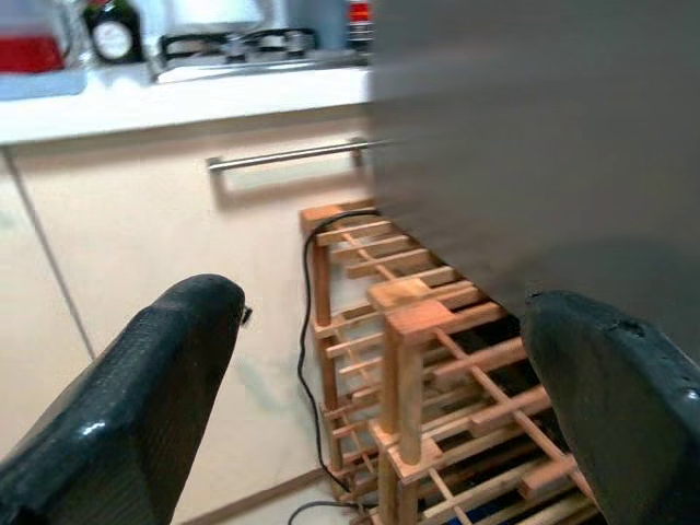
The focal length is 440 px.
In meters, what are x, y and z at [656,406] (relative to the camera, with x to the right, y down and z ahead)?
(0.044, 0.021, 0.062)

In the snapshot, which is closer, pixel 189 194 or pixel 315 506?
pixel 189 194

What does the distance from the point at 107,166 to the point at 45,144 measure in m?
0.054

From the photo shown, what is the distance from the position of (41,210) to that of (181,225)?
13.4 cm

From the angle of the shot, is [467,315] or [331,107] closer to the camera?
[467,315]

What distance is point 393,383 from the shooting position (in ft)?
1.296

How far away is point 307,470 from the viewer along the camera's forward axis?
838mm

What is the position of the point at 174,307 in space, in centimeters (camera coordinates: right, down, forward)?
(-3.0, 0.9, 7.6)

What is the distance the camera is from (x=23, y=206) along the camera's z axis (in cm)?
43.5

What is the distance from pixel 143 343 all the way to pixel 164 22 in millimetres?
978

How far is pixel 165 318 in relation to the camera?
0.073 meters

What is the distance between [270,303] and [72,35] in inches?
23.61

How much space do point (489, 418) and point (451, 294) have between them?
10.9cm

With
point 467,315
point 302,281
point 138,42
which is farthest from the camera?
point 138,42

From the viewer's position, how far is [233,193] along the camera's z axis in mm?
511

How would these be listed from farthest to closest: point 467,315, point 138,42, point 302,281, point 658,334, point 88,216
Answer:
1. point 138,42
2. point 302,281
3. point 88,216
4. point 467,315
5. point 658,334

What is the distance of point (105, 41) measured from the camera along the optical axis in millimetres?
780

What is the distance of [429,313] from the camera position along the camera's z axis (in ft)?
1.176

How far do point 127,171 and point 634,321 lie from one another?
48.3cm

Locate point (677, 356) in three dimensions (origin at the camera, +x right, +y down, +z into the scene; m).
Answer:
(0.050, 0.015, 0.066)

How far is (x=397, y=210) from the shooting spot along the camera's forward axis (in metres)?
0.521

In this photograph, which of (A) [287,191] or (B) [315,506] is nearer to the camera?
(A) [287,191]

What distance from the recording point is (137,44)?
32.20 inches
